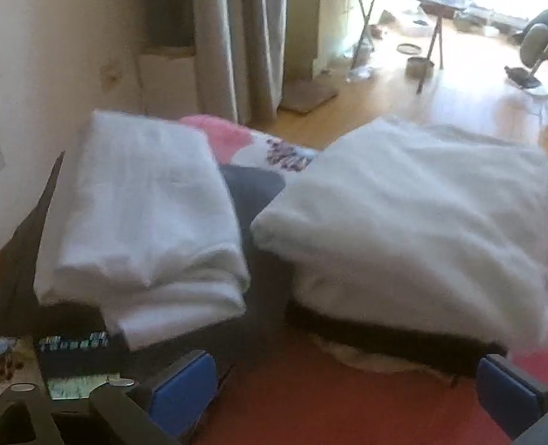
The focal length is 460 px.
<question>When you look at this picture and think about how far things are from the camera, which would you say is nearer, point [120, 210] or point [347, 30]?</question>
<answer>Point [120, 210]</answer>
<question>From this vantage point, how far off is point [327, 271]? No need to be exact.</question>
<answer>0.37 meters</answer>
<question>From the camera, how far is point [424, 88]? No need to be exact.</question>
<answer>1.98 meters</answer>
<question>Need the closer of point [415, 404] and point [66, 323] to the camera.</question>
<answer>Point [66, 323]</answer>
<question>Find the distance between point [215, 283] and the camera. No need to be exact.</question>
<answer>0.33 meters</answer>
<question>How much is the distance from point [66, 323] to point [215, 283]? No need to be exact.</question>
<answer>0.13 meters</answer>
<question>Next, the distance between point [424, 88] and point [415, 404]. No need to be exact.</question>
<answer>1.85 meters</answer>
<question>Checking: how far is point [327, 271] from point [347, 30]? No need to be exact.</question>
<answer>2.00 meters</answer>
